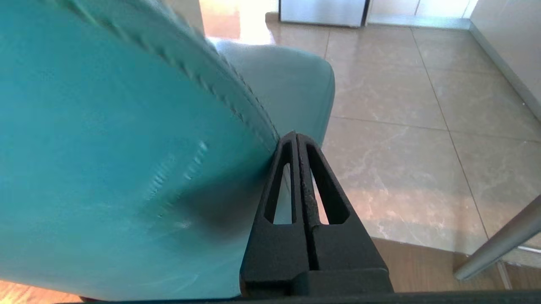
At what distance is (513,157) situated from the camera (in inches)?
41.67

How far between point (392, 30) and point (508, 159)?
1.23 metres

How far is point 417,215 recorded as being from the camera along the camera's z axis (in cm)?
88.8

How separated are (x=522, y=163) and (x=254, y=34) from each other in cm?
161.5

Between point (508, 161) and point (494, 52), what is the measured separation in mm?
820

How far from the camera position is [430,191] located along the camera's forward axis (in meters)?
0.95

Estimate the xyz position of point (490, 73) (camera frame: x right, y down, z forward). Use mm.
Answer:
(1214, -452, 1487)

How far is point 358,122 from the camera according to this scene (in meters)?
1.22

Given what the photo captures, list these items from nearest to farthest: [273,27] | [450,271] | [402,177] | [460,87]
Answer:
1. [450,271]
2. [402,177]
3. [460,87]
4. [273,27]

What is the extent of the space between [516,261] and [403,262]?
323 millimetres

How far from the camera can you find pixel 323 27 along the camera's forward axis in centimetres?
194.0

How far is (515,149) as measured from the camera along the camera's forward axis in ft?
3.56

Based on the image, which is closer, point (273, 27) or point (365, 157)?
point (365, 157)

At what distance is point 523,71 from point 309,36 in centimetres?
117.1

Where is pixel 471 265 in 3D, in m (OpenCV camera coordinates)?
(0.514, 0.287, 0.692)

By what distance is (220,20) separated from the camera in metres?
2.03

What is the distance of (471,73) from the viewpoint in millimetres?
1492

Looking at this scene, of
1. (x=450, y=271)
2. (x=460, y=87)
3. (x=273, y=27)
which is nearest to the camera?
(x=450, y=271)

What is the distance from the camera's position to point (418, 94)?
135.9 cm

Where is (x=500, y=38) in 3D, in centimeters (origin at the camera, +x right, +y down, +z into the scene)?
(124.3, -63.4, 146.0)

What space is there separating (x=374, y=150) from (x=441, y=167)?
0.25 meters

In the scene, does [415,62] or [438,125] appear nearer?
[438,125]

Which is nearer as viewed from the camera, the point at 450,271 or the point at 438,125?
the point at 450,271
